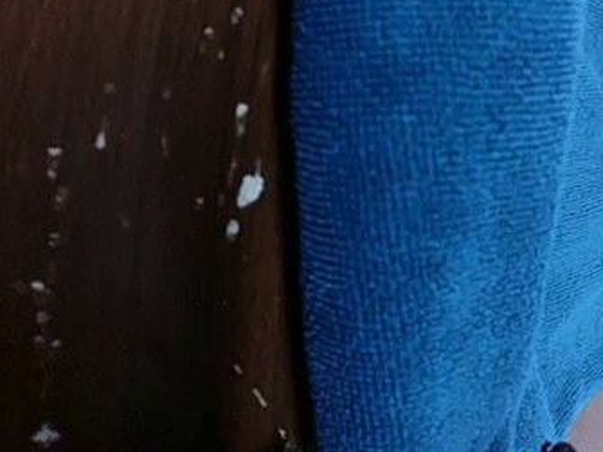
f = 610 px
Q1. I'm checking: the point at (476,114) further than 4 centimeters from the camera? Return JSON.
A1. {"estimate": true}

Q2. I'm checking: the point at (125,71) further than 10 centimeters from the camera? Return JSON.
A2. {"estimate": false}

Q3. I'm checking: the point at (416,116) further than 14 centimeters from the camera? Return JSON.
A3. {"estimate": false}

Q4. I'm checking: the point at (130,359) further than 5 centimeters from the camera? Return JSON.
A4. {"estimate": true}

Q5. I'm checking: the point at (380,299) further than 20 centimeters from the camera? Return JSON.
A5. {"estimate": false}

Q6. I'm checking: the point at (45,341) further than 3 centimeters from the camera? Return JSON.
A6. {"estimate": true}

